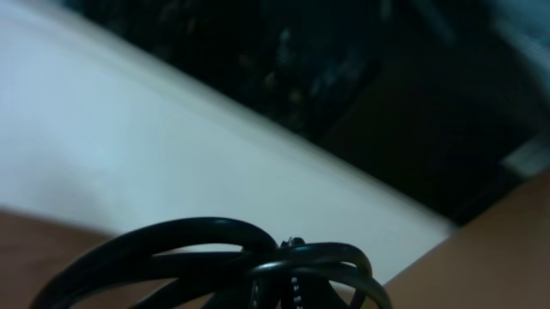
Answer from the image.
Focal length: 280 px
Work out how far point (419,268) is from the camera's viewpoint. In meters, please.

0.951 meters

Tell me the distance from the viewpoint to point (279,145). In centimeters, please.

57.5 centimeters

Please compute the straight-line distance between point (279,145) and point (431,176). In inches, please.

21.7 inches

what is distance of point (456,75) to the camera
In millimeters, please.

703 millimeters

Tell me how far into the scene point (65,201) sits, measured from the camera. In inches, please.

20.7 inches

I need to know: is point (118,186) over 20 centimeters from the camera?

yep

